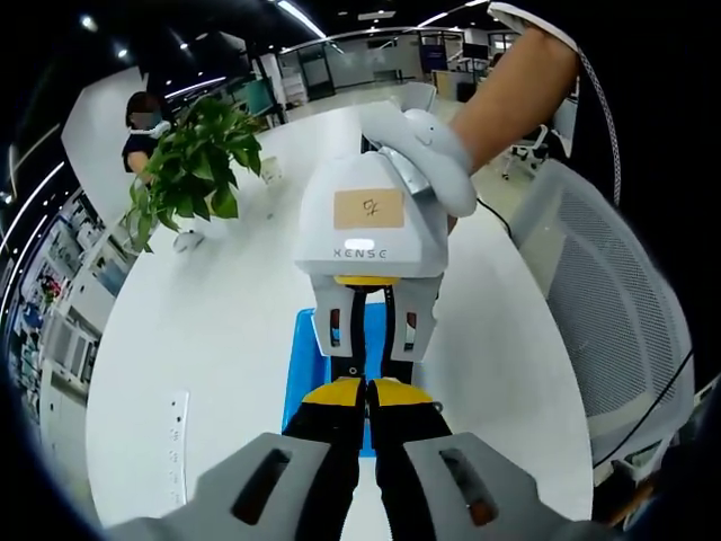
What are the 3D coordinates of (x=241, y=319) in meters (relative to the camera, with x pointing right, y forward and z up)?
(-0.207, 0.357, -0.079)

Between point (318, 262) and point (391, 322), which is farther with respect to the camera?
point (391, 322)

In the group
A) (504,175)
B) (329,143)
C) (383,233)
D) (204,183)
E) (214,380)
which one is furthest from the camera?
(504,175)

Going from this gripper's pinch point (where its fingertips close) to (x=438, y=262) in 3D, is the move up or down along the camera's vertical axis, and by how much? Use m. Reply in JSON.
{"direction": "up", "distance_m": 0.063}

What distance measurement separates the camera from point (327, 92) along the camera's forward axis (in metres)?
4.934

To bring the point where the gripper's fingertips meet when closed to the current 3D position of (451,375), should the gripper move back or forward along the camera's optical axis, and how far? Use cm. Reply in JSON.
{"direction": "forward", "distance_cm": 13.4}

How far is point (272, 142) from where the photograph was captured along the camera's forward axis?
1.034 metres

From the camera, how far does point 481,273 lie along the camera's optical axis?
0.331m

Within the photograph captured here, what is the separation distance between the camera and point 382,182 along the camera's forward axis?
0.285 feet

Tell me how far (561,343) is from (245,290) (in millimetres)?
519

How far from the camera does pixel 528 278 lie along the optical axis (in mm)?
305

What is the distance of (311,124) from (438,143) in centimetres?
133.9

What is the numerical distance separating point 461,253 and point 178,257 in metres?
0.715

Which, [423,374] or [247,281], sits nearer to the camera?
[423,374]

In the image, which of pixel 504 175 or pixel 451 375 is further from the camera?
pixel 504 175

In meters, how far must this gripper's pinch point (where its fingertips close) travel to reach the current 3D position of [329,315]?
0.058

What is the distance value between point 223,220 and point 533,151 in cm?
241.0

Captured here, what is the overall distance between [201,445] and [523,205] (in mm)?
647

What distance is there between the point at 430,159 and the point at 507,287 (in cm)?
29.7

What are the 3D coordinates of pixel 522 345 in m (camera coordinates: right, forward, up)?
(0.202, 0.248, -0.094)

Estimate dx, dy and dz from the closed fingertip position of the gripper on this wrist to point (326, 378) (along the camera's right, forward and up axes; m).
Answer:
(-0.052, 0.158, -0.073)

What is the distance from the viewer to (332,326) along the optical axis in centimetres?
15.8

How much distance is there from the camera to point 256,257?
0.448 m

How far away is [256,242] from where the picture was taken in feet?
1.576

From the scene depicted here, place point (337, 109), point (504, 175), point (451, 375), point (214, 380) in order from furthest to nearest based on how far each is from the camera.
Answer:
point (504, 175) > point (337, 109) > point (214, 380) > point (451, 375)

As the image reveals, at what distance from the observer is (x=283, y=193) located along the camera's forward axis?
601mm

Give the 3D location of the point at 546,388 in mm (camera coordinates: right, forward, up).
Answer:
(224, 203, -143)
